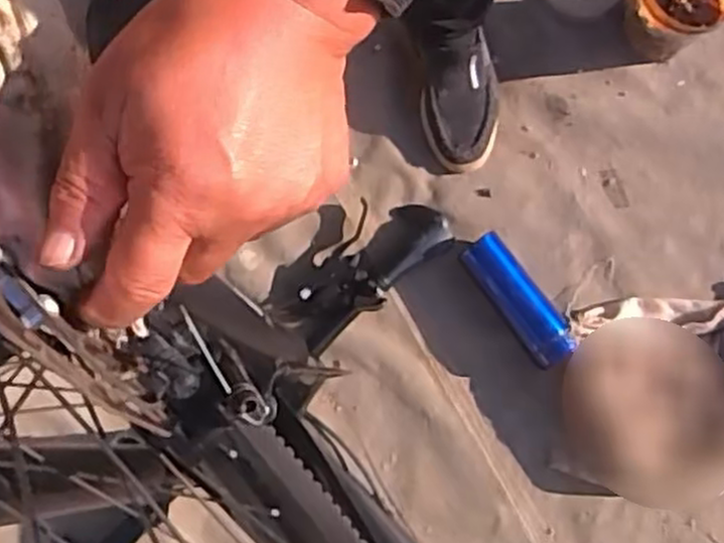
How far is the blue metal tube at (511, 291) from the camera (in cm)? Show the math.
Edge pixels: (475, 240), (565, 358)
Actual size ≈ 18.5 cm
Size in the image = √((565 − 475)² + (358 − 240)²) = 148 px
Focal length ≈ 770 px
Distance = focal length × actual size / size in the image = 770 × 18.5 / 148 = 96.2 cm
